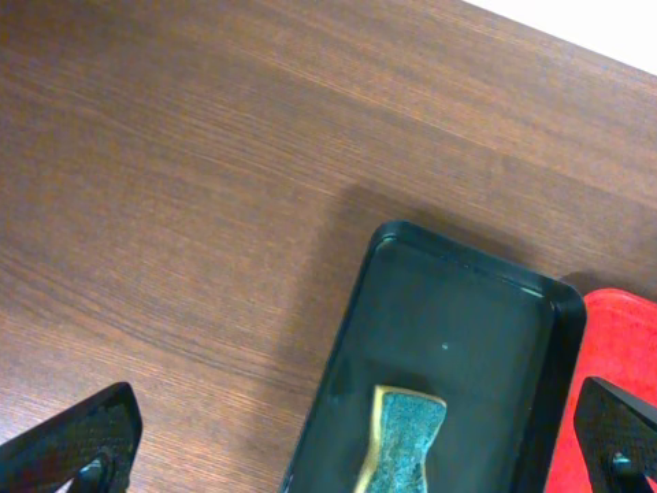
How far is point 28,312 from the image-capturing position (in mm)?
368

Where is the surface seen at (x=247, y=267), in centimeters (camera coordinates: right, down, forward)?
(-6.8, 1.8, 38.3)

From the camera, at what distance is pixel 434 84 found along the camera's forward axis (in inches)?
16.86

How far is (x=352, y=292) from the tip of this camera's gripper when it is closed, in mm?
266

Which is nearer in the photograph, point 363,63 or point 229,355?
point 229,355

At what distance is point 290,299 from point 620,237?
31.6cm

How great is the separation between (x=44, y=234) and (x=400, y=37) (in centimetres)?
36.8

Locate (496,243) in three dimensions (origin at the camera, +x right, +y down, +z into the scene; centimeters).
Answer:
(15.4, -0.3, 39.7)

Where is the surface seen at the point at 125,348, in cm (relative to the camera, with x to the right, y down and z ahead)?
(-16.1, 8.1, 36.5)

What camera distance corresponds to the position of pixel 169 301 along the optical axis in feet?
1.228

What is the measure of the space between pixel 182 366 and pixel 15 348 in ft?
0.419

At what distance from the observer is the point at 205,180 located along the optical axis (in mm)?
397

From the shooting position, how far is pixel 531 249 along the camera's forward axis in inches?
15.65

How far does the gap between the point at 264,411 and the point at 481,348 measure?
188 mm

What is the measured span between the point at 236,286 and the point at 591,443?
0.321 m

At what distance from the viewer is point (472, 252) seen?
364 millimetres

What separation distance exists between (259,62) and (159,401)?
1.019 ft

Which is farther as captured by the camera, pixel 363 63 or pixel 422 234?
pixel 363 63

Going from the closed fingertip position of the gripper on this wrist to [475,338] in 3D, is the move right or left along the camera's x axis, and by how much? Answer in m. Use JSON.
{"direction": "right", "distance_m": 0.121}

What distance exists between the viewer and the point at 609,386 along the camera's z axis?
0.082 metres

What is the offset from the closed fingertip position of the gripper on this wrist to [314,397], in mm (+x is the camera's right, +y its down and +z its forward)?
(-17, 89, 268)

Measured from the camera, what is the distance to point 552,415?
34.0 centimetres

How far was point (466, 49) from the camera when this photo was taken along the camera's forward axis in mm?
438

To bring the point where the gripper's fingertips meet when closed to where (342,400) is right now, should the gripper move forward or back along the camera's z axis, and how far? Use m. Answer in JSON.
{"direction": "forward", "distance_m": 0.266}
